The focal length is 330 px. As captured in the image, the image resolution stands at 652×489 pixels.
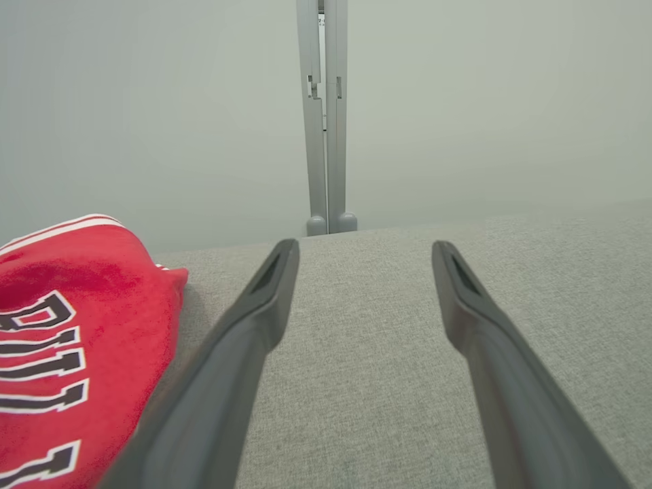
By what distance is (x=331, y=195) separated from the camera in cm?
66.6

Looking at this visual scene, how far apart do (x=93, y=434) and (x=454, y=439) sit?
0.557ft

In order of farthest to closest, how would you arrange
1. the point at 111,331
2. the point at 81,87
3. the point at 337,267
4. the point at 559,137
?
the point at 559,137
the point at 81,87
the point at 337,267
the point at 111,331

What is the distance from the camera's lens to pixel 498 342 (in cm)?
6.8

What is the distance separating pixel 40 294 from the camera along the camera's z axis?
0.194m

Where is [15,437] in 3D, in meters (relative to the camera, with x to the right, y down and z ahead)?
(-0.122, 0.077, 0.135)

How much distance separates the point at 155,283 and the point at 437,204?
63.0 cm

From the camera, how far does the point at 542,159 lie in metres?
0.690

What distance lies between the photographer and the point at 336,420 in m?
0.189

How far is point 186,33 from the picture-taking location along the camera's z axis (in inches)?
19.35

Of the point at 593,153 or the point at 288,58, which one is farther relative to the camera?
the point at 593,153

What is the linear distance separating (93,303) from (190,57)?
0.457 metres

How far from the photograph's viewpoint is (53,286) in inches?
7.64

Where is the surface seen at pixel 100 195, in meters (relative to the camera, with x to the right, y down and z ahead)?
(-0.390, -0.085, 0.596)

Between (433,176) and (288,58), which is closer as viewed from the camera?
(288,58)

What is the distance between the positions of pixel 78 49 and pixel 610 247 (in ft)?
2.429

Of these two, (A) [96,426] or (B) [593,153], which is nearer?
(A) [96,426]

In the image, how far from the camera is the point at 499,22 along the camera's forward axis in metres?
0.535

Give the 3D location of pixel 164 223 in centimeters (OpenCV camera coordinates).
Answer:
(-30.1, -4.1, 64.1)

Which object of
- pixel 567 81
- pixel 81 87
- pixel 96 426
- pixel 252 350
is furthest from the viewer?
pixel 567 81

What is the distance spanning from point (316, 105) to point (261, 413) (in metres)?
0.507

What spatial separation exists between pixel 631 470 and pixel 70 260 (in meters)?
0.322

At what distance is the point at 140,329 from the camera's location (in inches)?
6.95
